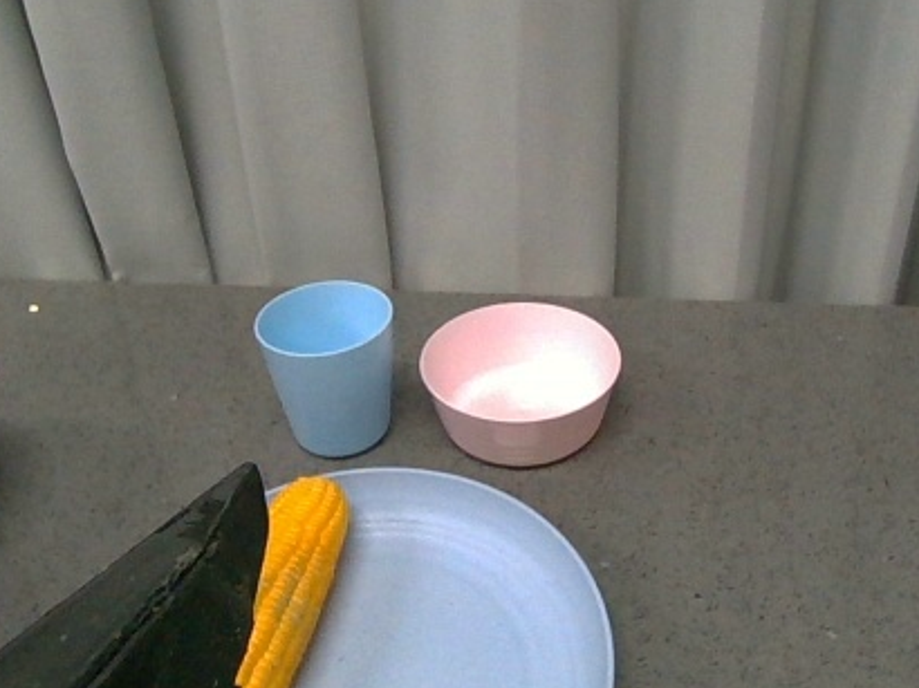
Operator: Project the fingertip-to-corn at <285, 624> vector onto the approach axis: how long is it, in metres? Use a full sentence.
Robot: The along-axis distance from the fingertips to the corn at <285, 624> works out to 0.177 metres.
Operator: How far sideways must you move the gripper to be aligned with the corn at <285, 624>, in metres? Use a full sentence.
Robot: The left/right gap between the gripper fingers and the corn at <285, 624> measures 0.117 metres left.
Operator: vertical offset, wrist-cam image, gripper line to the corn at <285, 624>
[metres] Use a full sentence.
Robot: In the wrist camera image, the vertical offset of the corn at <285, 624> from the gripper's pointing line is 0.242 metres down.
